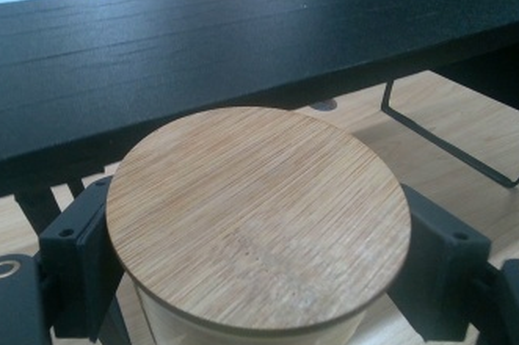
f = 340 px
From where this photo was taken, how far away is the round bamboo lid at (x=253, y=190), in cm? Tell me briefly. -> The estimated depth of the round bamboo lid at (x=253, y=190) from the camera is 6.6 centimetres.
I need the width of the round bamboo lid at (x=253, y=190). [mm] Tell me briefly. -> In reality, the round bamboo lid at (x=253, y=190) is 54 millimetres wide.
